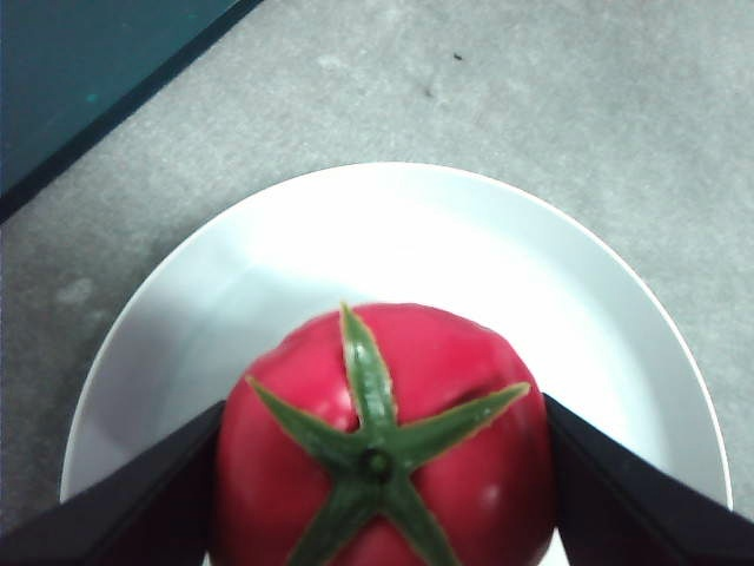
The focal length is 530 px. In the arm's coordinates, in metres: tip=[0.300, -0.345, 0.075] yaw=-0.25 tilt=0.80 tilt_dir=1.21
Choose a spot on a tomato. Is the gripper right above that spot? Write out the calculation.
Tomato: at (384, 473)
Spot straight below the gripper: (390, 412)
Offset right in the image ~ -0.004 m
Offset up in the image ~ -0.014 m
Image right, in the arm's axes = (cos(yaw), sin(yaw)) = (cos(-0.25), sin(-0.25)) = (0.969, -0.247)
Image up, in the arm's axes = (-sin(yaw), cos(yaw)) = (0.247, 0.969)
Move = offset right * image right + offset up * image up = -0.004 * (0.969, -0.247) + (-0.014) * (0.247, 0.969) = (-0.007, -0.013) m
New position = tip + move = (0.300, -0.345) + (-0.007, -0.013) = (0.293, -0.358) m
Length of the move = sqrt((-0.007)**2 + (-0.013)**2) = 0.015 m
Lined up (within 0.02 m)? 0.015 < 0.02, so yes
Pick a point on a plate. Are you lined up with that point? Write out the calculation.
Plate: at (471, 237)
Spot straight below the gripper: (390, 412)
Offset right in the image ~ 0.034 m
Offset up in the image ~ 0.072 m
Image right, in the arm's axes = (cos(yaw), sin(yaw)) = (cos(-0.25), sin(-0.25)) = (0.969, -0.247)
Image up, in the arm's axes = (-sin(yaw), cos(yaw)) = (0.247, 0.969)
Move = offset right * image right + offset up * image up = 0.034 * (0.969, -0.247) + 0.072 * (0.247, 0.969) = (0.051, 0.061) m
New position = tip + move = (0.300, -0.345) + (0.051, 0.061) = (0.351, -0.284) m
Length of the move = sqrt(0.051**2 + 0.061**2) = 0.080 m
Lined up (within 0.02 m)? 0.080 >= 0.02, so no
